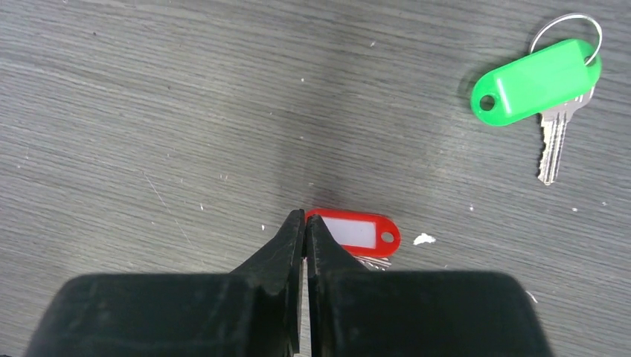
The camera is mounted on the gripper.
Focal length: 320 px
how far the green-headed key at 548,77 from gripper fingers
I need it in centimeters. Just the number.
11.3

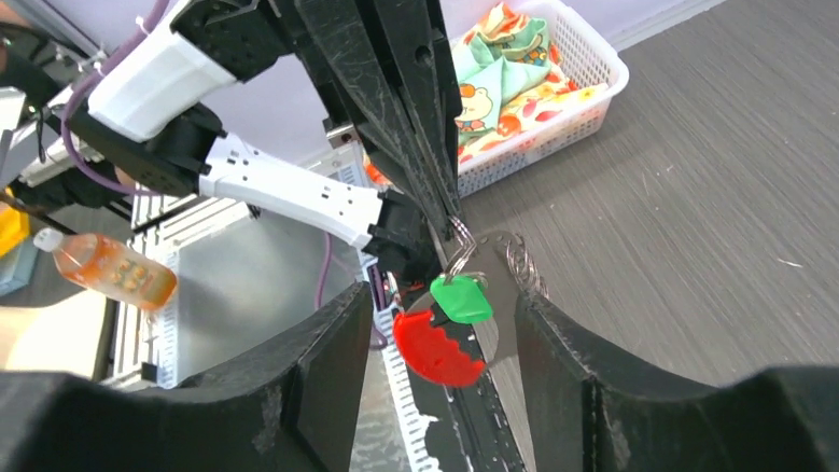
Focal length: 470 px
how far the green key at 461,299 from gripper fingers
I need it in centimeters. Just the number.
6.1

